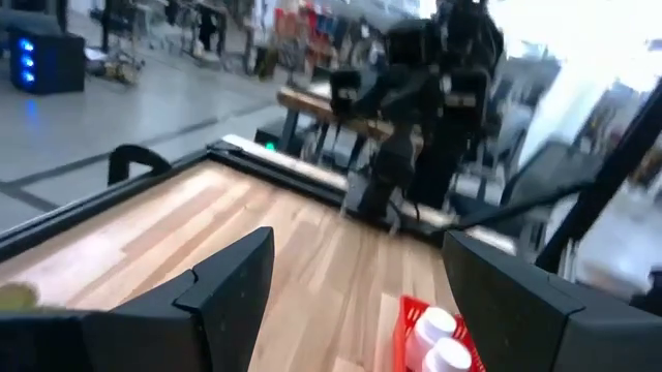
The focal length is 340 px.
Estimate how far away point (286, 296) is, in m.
0.433
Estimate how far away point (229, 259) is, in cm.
8.0
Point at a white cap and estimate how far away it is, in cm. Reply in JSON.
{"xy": [449, 355], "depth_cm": 32.8}
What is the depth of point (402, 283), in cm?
53.8
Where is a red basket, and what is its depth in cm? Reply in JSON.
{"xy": [412, 306], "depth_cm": 41.1}
